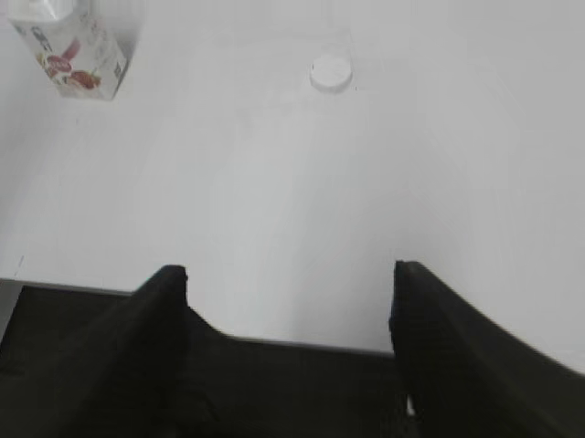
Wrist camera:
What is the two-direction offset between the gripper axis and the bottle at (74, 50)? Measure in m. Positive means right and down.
-0.175, -0.032
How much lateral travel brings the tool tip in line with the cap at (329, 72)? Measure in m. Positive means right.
0.044
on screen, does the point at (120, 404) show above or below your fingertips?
below
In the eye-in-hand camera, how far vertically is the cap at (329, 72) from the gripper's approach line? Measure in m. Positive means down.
-0.009
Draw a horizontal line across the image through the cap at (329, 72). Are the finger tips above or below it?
below
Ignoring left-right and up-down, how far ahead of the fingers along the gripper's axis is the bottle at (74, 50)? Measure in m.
0.304
